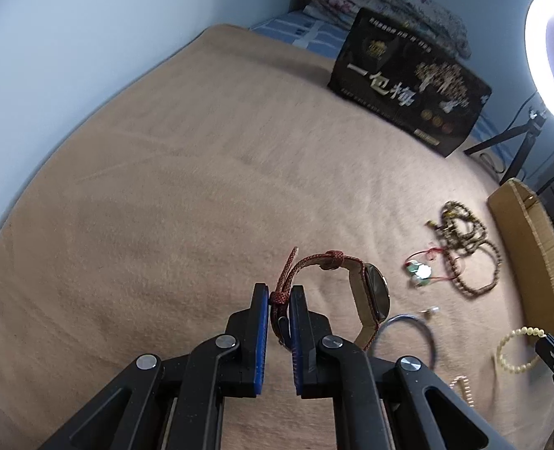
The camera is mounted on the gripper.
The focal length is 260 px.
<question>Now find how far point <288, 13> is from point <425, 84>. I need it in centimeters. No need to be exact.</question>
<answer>79cm</answer>
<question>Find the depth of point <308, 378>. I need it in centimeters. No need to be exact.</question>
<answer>6cm</answer>
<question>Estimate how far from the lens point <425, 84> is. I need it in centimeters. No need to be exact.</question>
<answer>29cm</answer>
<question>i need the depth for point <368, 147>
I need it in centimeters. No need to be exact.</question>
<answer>29cm</answer>
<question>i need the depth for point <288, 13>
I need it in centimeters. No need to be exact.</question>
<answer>74cm</answer>
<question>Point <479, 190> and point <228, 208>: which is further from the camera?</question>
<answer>point <479, 190></answer>
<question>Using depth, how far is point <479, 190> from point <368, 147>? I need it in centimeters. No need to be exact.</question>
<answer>24cm</answer>
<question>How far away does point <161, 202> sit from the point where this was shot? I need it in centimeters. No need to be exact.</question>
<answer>18cm</answer>
